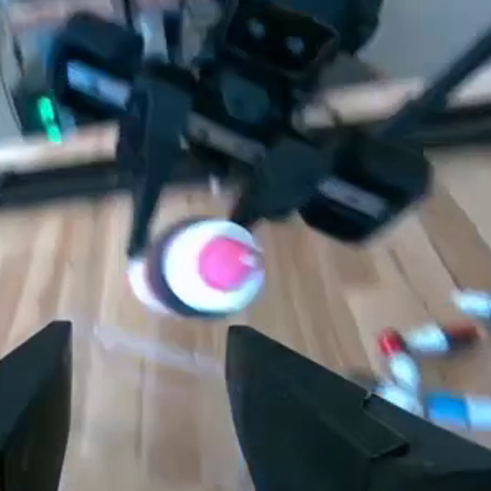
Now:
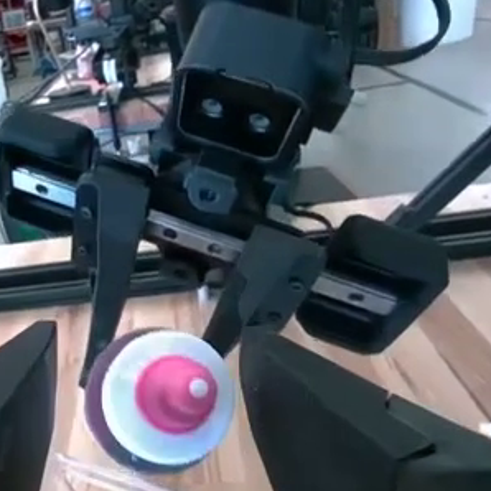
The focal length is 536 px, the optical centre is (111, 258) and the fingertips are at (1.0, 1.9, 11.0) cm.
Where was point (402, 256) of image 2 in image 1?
[393, 167]
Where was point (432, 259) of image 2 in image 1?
[416, 170]
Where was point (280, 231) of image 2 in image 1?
[299, 141]
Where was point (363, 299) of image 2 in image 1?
[359, 202]
